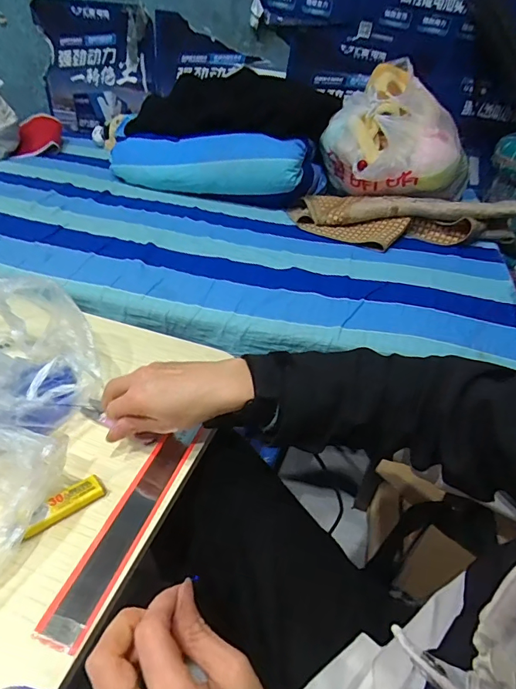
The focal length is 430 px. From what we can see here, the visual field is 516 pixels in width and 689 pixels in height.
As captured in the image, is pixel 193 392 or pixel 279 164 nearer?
pixel 193 392

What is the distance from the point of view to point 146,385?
388mm

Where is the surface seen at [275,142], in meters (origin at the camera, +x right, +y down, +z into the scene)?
(0.041, -0.463, 0.990)

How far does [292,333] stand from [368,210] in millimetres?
444

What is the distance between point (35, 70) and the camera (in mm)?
1456

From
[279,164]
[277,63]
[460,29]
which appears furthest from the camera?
[277,63]

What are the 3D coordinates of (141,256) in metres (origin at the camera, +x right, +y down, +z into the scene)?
(-0.219, -0.165, 0.813)

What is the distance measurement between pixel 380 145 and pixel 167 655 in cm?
110.8

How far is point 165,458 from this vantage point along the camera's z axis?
47.3 cm

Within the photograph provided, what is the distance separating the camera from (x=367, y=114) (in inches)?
40.75

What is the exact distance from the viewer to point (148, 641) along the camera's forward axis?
0.723ft

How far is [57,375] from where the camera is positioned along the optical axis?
1.549ft

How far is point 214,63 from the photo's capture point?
1283 mm

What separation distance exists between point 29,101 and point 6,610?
5.681 feet

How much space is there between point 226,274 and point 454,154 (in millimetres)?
674

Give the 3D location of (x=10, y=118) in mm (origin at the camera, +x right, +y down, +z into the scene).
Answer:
(-676, -619, 1181)

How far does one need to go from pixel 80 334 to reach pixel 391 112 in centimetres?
92.8

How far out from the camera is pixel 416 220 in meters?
0.96

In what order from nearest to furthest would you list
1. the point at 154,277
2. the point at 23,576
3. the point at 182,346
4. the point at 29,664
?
the point at 29,664 < the point at 23,576 < the point at 182,346 < the point at 154,277

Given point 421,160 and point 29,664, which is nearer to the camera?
point 29,664

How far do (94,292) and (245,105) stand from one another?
78.5cm

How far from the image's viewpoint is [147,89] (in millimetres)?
1359

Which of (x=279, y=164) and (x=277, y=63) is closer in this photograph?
(x=279, y=164)
